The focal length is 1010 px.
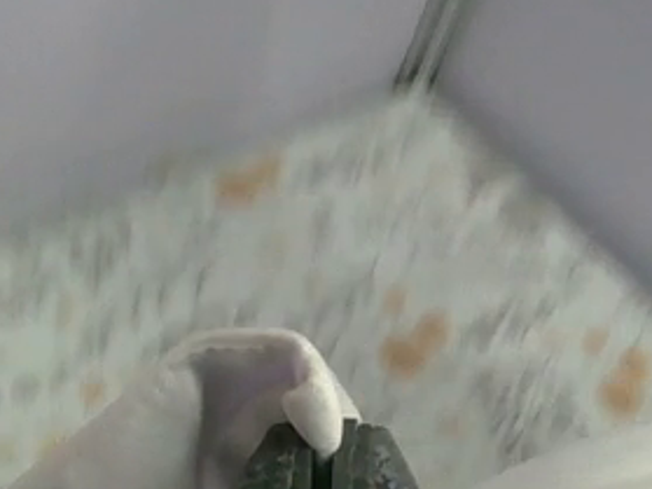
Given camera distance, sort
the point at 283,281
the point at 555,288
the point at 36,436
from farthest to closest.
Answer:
the point at 555,288
the point at 283,281
the point at 36,436

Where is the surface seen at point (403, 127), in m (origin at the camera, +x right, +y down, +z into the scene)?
(0.073, -0.108, 0.957)

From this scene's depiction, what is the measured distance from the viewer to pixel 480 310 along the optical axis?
2.686ft

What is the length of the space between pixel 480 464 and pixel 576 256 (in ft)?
0.85

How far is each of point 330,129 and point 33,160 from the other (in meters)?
0.29

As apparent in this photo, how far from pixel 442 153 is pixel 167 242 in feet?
0.97

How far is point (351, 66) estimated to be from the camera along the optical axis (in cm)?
93.9

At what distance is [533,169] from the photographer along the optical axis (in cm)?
95.4

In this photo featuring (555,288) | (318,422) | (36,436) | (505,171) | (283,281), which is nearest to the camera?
(318,422)

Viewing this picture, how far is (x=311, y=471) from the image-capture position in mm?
118

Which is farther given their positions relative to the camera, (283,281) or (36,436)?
(283,281)

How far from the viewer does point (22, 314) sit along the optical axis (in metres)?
0.70

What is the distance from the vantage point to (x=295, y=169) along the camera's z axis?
2.879 feet

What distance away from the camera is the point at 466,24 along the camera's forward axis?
3.146 feet

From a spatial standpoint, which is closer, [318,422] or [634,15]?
[318,422]

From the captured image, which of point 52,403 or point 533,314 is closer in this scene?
point 52,403

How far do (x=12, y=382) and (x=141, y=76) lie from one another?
0.797ft

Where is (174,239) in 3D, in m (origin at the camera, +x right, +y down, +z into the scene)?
(-0.118, -0.002, 0.788)

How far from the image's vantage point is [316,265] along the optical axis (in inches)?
31.73

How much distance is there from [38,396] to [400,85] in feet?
1.65

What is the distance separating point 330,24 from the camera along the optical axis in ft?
2.85

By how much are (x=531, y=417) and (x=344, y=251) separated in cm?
20.1

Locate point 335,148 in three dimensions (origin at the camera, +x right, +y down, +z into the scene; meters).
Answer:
(0.009, -0.084, 0.910)
